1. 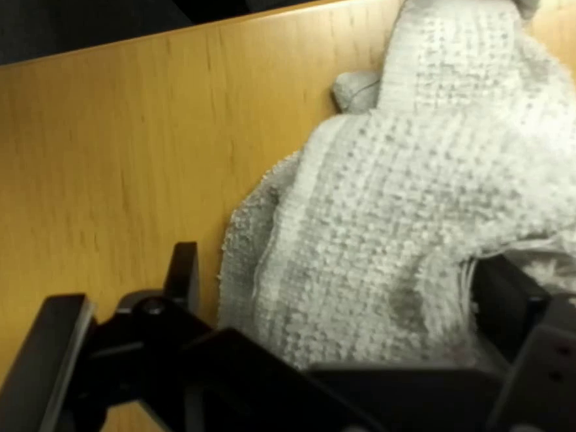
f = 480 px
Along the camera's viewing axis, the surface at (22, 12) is 99.2 cm out.
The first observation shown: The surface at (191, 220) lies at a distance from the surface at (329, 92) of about 8.9 cm.
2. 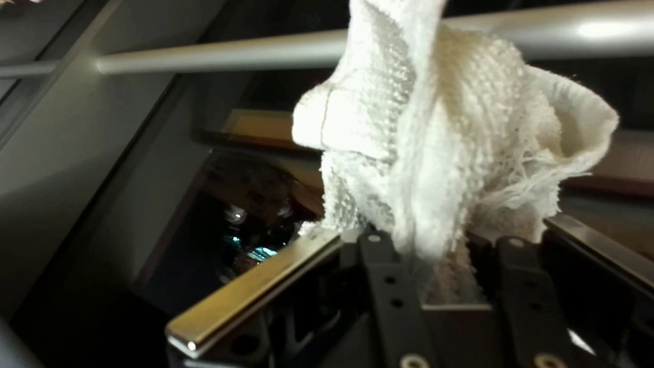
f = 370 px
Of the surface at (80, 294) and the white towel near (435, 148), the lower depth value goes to the white towel near (435, 148).
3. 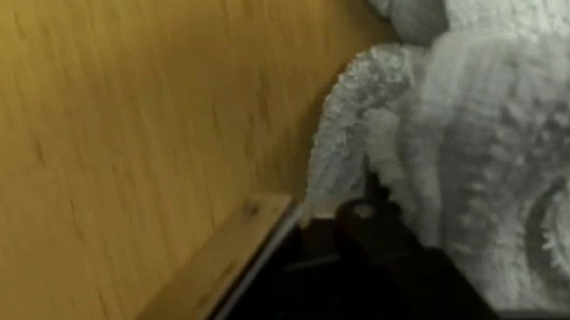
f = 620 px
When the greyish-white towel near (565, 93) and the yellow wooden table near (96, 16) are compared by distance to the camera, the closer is the greyish-white towel.
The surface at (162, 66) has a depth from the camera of 20.1 cm.
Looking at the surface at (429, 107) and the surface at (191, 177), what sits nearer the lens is the surface at (429, 107).
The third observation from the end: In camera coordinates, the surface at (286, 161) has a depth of 21.8 cm.
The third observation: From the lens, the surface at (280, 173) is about 20.4 cm away.
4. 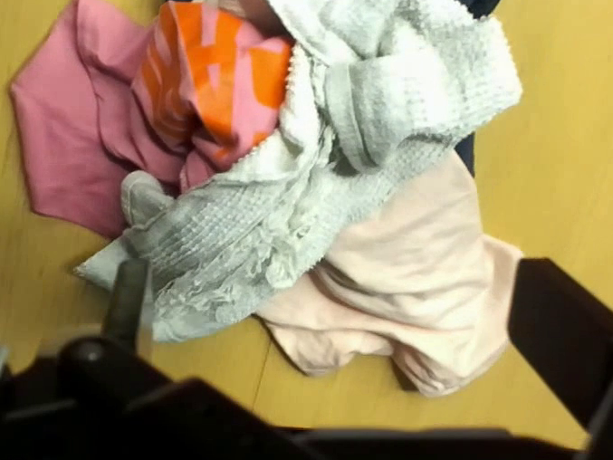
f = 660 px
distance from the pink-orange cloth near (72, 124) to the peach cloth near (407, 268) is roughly 24.8 cm
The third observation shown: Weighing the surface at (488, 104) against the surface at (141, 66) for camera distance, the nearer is the surface at (488, 104).
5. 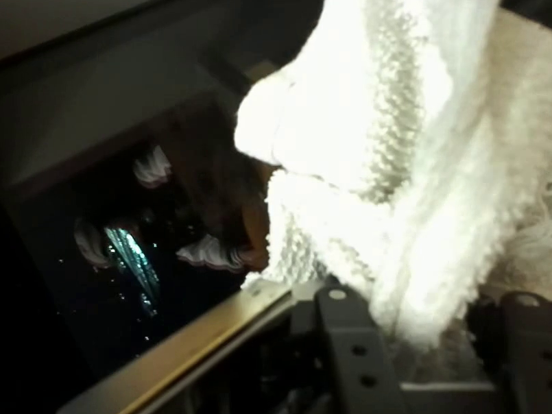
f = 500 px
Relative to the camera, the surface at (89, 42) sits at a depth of 64.3 cm.
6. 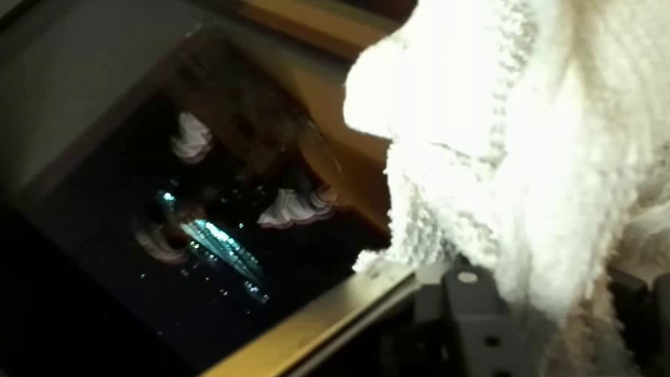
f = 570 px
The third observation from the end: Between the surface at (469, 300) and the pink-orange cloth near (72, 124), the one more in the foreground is the pink-orange cloth near (72, 124).
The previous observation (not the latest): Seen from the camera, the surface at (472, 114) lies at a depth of 11.9 cm.
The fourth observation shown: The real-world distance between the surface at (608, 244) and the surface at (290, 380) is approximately 29.4 cm.
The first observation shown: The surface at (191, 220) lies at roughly 23.2 cm from the camera.
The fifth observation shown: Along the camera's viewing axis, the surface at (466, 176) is 11.9 cm out.
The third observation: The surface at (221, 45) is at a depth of 19.3 cm.
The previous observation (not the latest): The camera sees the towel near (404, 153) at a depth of 12.4 cm.
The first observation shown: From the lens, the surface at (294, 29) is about 21.9 cm away.
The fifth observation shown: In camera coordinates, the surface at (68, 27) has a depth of 63.1 cm.
